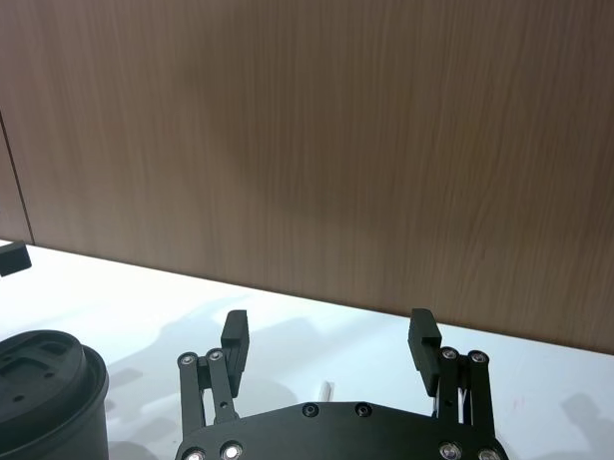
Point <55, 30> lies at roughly 463 mm from the camera.
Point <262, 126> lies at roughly 423 mm from the camera.
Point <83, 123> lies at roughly 499 mm from the camera.
